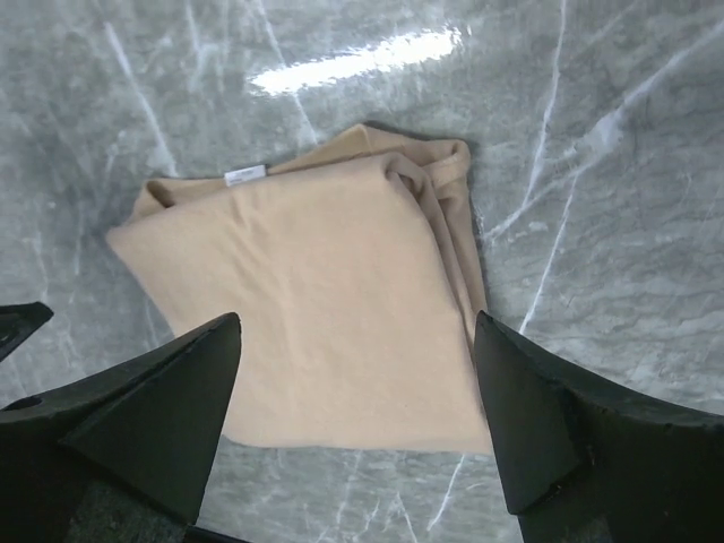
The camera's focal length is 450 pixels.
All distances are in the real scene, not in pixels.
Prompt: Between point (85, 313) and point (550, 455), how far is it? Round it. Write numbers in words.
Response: forty-six centimetres

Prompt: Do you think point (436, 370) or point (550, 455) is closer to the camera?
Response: point (550, 455)

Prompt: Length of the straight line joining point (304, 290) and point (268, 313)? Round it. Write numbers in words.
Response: four centimetres

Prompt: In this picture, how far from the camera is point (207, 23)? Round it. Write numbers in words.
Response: twenty-five centimetres

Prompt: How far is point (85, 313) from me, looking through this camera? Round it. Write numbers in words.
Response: forty-two centimetres

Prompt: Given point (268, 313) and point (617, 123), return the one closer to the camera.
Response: point (617, 123)

